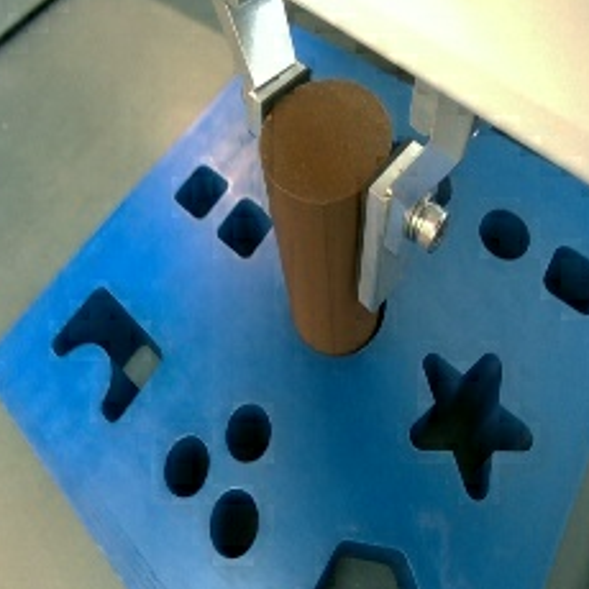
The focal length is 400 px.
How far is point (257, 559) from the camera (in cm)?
14.6
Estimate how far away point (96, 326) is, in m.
0.21
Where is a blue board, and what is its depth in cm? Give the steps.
Pixel: (326, 459)
Opposite edges: (49, 288), (583, 475)
Apparent size = √((583 − 49)² + (475 − 288)²) = 566 px
True size ≈ 24.4 cm
Distance from the camera = focal length × true size ÷ apparent size = 400 × 24.4 ÷ 566 = 17.2 cm
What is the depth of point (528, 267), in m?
0.18
